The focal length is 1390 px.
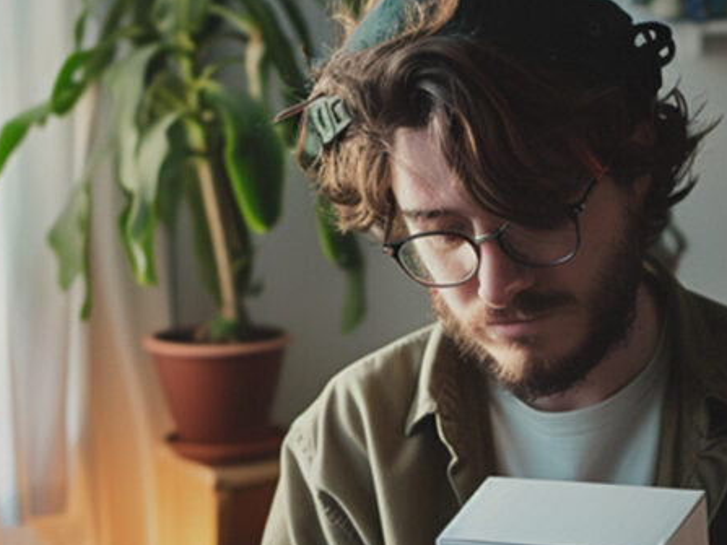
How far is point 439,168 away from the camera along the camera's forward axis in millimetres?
1181

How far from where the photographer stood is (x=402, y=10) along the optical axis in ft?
4.00

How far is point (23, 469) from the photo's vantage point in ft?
6.98

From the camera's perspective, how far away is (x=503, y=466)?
4.29 feet

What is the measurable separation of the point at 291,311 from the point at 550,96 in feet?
5.49

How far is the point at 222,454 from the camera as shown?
232cm

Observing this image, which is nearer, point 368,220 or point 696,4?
point 368,220

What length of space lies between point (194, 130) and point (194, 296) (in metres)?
0.56

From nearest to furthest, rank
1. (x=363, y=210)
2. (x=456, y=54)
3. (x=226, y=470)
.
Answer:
(x=456, y=54) → (x=363, y=210) → (x=226, y=470)

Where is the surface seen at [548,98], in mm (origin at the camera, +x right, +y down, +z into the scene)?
(155, -146, 1168)

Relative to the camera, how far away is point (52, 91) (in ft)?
6.80

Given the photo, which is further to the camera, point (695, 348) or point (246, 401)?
point (246, 401)

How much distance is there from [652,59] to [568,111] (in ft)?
0.46

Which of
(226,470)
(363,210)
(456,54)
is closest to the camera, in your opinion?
(456,54)

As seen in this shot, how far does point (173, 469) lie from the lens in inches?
93.7

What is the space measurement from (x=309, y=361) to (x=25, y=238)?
2.65 feet

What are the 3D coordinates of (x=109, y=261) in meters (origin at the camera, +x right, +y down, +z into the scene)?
(-0.44, -0.02, 2.39)

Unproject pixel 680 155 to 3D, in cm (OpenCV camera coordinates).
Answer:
(31, -12, 138)

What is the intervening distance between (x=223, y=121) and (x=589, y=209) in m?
1.03

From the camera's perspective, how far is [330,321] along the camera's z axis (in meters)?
2.81

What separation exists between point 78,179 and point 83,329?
24 cm

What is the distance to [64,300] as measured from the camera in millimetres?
2208

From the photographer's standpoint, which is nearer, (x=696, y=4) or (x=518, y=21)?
(x=518, y=21)
